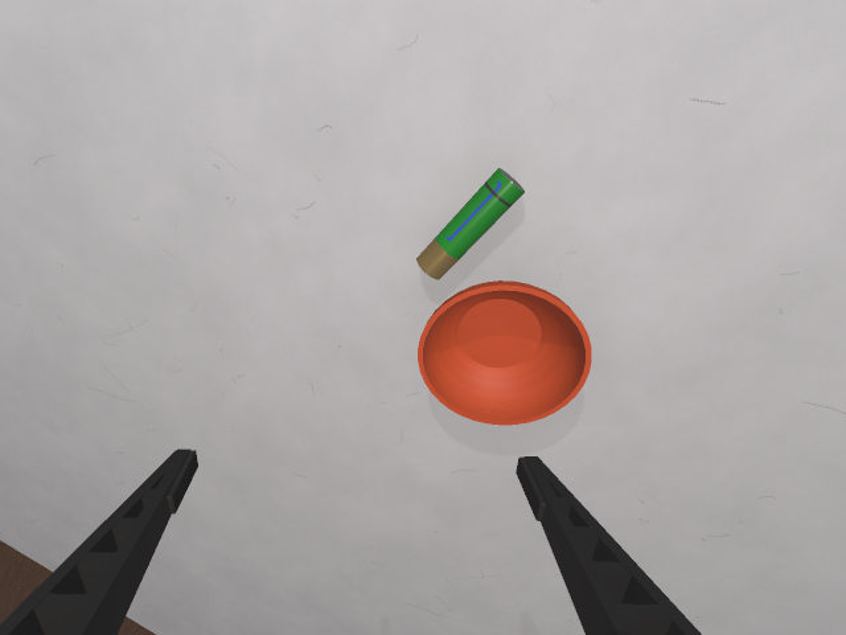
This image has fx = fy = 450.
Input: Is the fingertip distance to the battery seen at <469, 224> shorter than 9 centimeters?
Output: No
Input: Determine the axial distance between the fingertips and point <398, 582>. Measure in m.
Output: 0.199 meters
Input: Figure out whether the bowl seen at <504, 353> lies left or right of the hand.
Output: Right
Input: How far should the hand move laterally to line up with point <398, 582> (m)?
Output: Right 0.034 meters
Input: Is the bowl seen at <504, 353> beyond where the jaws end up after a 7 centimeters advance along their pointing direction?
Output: Yes
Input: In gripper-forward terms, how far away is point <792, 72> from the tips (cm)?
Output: 12.7 centimeters
